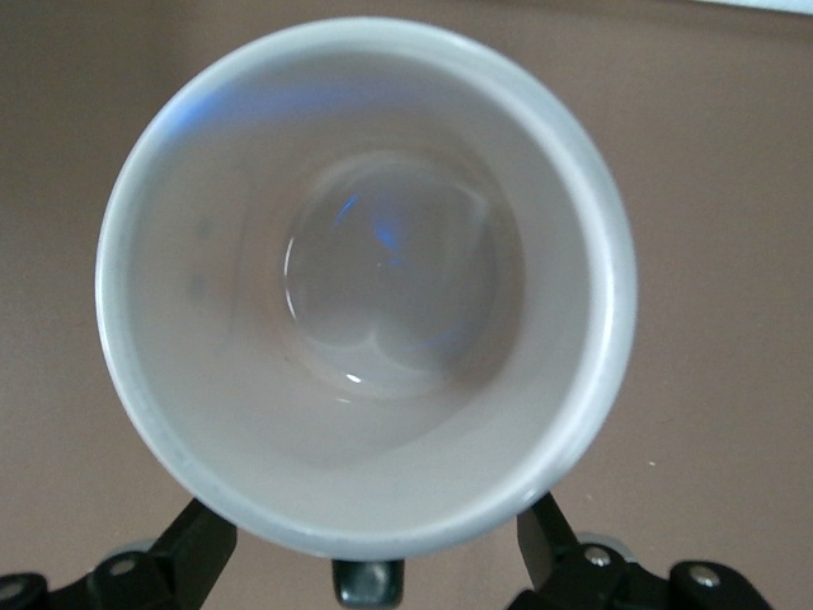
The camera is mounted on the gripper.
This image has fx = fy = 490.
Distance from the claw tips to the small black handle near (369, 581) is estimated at 2 inches.
